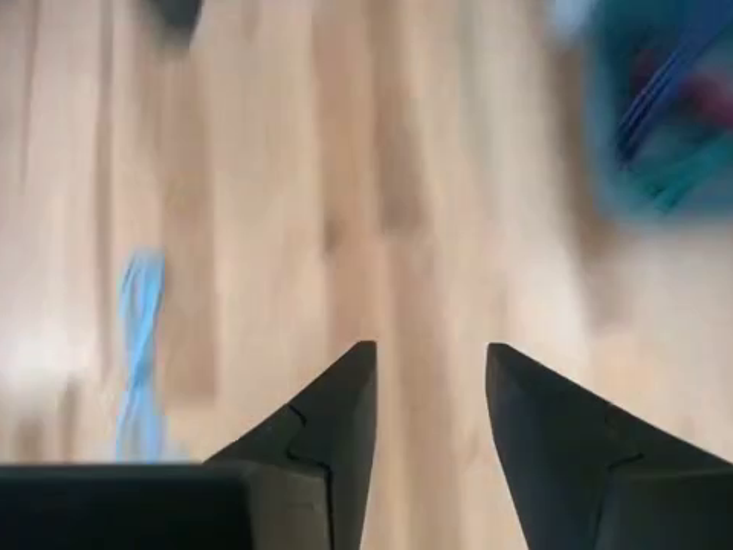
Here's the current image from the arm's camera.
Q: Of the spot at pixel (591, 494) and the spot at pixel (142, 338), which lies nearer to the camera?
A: The spot at pixel (591, 494).
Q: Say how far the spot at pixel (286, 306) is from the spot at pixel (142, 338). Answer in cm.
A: 11.9 centimeters.
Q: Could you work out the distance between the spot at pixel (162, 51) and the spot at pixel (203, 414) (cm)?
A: 30.7 centimeters.
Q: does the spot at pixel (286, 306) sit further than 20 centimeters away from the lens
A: Yes.
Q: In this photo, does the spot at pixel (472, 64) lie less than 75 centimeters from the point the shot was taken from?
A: Yes.
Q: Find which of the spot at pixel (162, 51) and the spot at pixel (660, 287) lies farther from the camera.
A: The spot at pixel (162, 51).
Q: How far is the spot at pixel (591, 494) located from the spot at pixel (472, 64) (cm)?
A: 36.9 centimeters.
